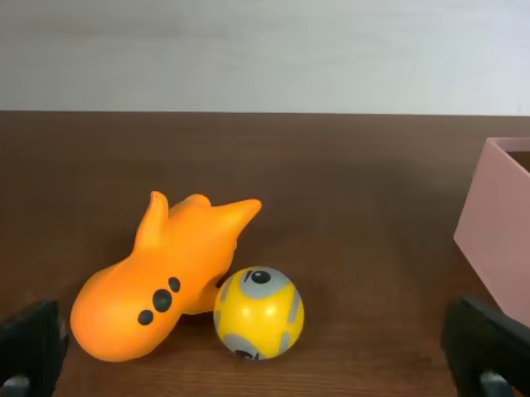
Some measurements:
Which direction, right or left as seen by the camera, moves the orange toy at (156, 287) horizontally farther from the yellow ball at (258, 311)? Left
Which way, right or left, should the view swing so the shot moves off the yellow ball at (258, 311) and onto the orange toy at (156, 287)? Left
